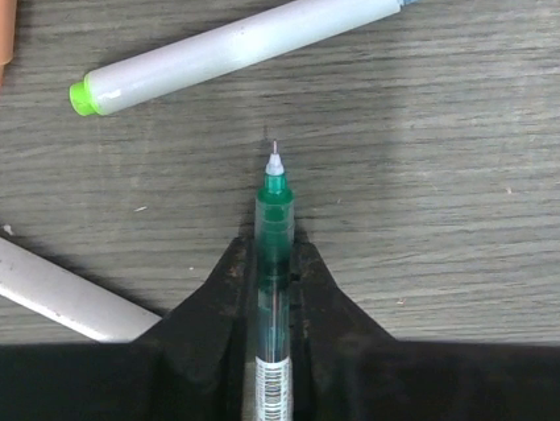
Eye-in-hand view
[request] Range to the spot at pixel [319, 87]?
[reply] 12.8 centimeters.
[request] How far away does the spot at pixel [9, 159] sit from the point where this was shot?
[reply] 13.9 centimeters.
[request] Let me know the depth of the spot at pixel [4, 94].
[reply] 13.0 centimeters.
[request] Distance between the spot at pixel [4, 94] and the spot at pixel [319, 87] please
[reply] 7.3 centimeters.
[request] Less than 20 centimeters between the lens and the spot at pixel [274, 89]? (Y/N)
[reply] Y.
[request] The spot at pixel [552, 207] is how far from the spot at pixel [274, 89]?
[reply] 7.6 centimeters.
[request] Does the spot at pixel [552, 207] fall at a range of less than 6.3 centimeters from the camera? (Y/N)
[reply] N.
